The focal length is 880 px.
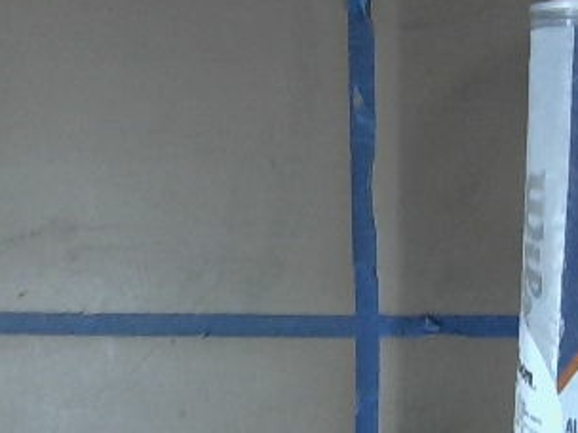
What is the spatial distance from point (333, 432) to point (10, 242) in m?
0.16

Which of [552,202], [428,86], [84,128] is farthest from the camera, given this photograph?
[84,128]

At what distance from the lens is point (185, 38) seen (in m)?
0.36

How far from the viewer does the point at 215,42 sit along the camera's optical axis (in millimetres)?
357

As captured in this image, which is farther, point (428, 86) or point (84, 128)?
point (84, 128)

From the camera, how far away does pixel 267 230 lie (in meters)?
0.37

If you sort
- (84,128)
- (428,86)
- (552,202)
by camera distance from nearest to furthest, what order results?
(552,202), (428,86), (84,128)

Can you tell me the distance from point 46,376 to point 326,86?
174mm

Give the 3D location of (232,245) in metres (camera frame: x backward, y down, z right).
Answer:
(-0.369, 0.012, -0.023)

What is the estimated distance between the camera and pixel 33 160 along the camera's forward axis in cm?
37.7

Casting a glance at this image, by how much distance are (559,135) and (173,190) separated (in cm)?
16.1

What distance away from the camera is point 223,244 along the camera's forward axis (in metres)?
0.37

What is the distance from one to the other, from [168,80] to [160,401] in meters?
0.14

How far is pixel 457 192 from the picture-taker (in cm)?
35.1

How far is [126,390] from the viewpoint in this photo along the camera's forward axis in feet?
1.27

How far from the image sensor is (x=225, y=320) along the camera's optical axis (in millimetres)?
375

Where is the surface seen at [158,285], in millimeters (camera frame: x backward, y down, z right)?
(-377, 29, -54)

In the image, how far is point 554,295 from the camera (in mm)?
290

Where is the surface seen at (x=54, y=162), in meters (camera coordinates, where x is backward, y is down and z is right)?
(-0.376, -0.021, -0.094)

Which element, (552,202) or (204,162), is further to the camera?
(204,162)

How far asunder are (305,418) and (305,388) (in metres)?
0.01

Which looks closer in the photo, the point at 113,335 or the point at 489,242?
the point at 489,242

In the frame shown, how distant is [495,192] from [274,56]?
0.10 meters
